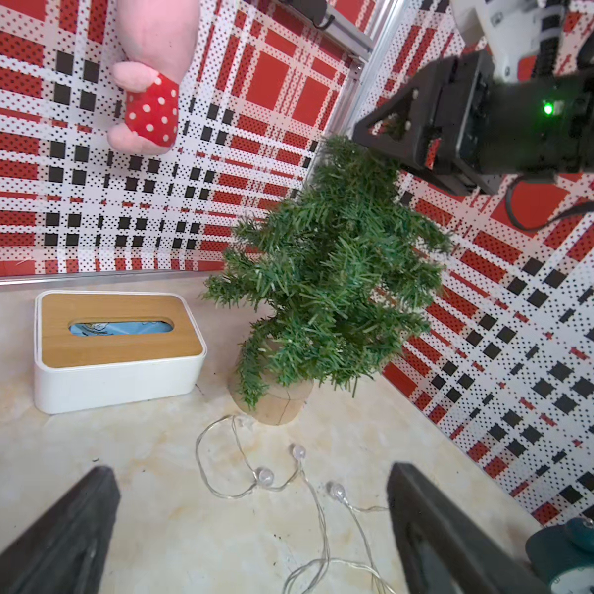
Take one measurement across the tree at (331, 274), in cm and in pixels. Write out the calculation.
Physical size ≈ 22.9 cm
Endpoints: (241, 352), (409, 208)
Apparent size = √((409 - 241)² + (352 - 208)²) = 221 px
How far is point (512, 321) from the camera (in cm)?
52.9
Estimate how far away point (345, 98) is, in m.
0.676
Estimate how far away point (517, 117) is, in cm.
20.9
